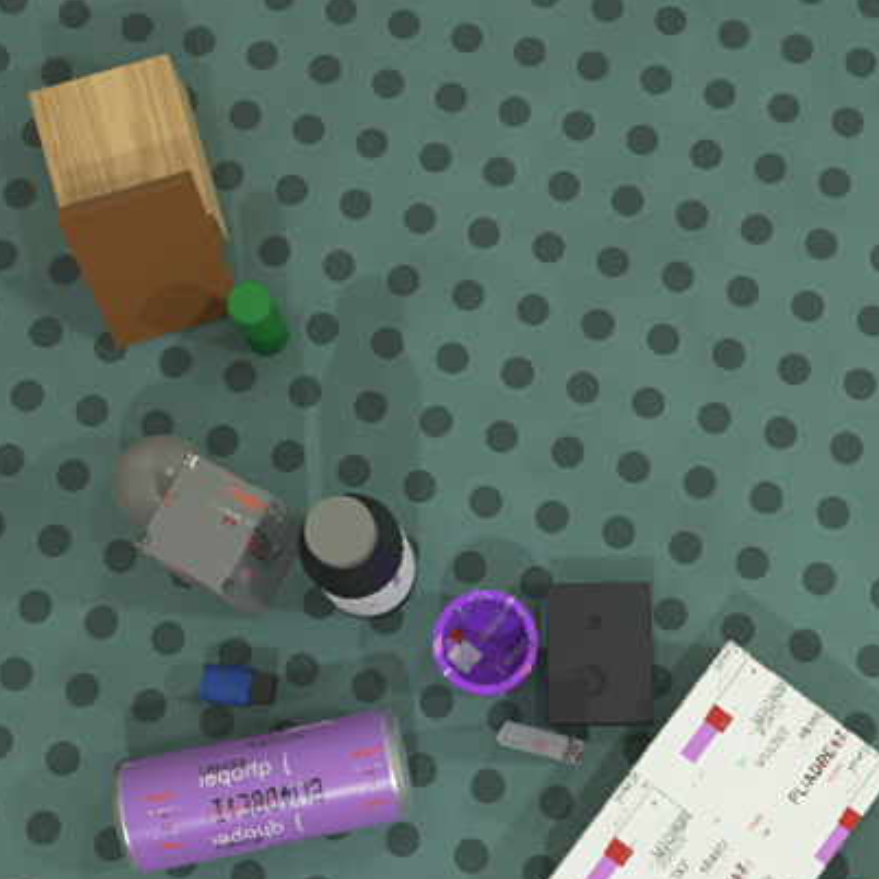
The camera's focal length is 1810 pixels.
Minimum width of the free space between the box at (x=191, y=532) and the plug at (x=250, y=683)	2cm
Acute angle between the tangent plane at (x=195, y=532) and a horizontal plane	0 degrees
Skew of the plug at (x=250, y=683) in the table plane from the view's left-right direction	7 degrees
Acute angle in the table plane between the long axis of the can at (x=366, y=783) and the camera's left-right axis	11 degrees
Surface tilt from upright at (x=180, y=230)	33 degrees
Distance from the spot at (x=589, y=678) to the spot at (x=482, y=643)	6cm
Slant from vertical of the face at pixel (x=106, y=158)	90 degrees
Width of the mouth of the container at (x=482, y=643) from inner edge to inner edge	4cm
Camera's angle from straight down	13 degrees
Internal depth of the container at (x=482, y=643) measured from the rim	3cm
